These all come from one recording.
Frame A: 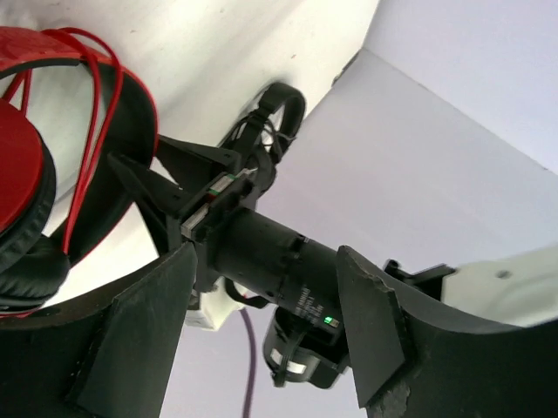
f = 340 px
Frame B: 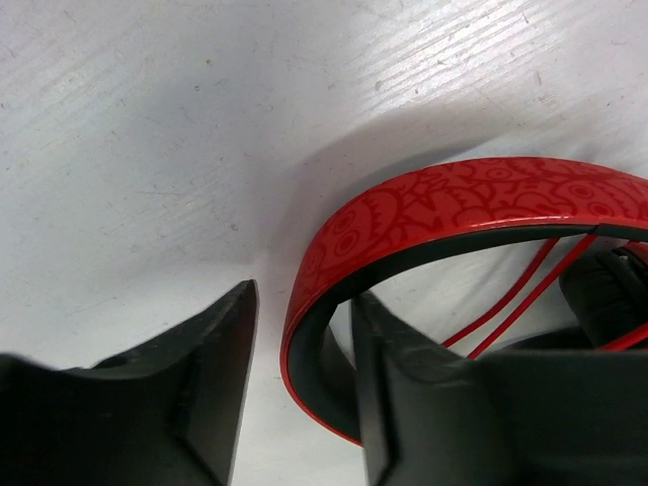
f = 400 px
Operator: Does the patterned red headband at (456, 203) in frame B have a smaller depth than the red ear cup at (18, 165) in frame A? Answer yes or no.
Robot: yes
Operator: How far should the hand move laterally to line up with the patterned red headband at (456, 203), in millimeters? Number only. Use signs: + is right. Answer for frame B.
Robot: 44
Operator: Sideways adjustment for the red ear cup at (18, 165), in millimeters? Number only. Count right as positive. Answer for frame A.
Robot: -95
